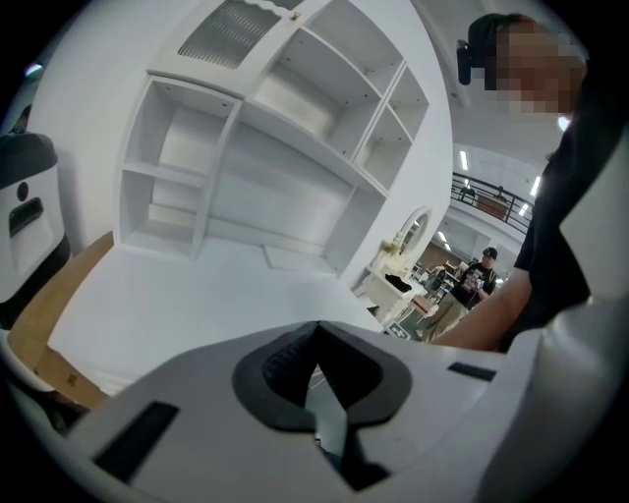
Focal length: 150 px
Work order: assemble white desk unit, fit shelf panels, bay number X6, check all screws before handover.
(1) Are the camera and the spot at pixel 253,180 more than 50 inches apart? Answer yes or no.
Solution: No
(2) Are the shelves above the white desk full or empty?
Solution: The open shelves look empty.
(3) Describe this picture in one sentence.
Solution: A wide-angle view over a gripper shows a white desk with shelves above it, a person in a dark top close by on the right, and another person further back in a large indoor space.
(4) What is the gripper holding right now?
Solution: Nothing that can be seen
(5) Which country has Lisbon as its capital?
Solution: Portugal
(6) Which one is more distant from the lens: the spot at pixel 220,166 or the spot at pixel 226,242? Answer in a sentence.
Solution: The spot at pixel 226,242, it's more distant.
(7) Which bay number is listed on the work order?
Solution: The bay number listed is X6.
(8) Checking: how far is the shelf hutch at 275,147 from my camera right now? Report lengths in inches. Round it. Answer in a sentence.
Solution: It's 22 inches away.
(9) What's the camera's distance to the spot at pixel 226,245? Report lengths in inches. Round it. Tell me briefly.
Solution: 23 inches from the camera.
